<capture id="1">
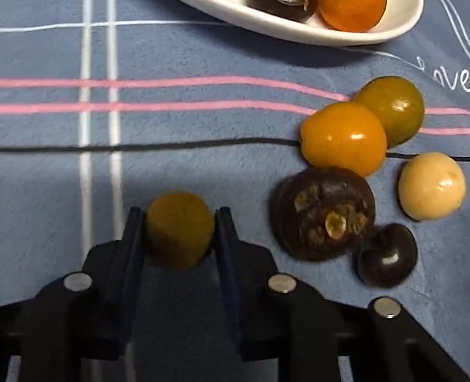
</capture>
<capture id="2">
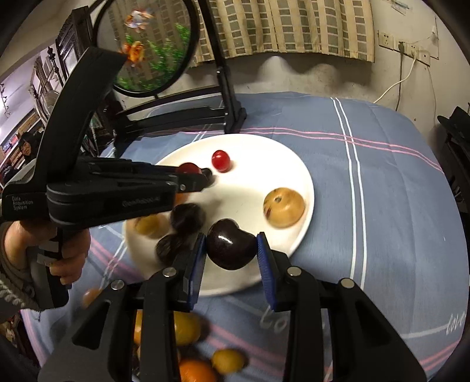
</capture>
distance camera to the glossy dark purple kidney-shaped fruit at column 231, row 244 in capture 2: 108 mm
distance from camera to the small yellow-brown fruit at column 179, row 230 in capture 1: 112 mm
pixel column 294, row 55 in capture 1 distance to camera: 190 mm
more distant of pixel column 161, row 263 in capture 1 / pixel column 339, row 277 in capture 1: Pixel column 339, row 277 in capture 1
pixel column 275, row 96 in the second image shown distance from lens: 427 mm
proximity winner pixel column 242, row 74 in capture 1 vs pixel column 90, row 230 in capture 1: Pixel column 90, row 230 in capture 1
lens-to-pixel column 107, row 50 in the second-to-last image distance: 156 mm
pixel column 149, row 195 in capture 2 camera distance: 95 mm
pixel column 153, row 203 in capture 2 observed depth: 99 mm
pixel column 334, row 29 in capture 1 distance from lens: 190 mm
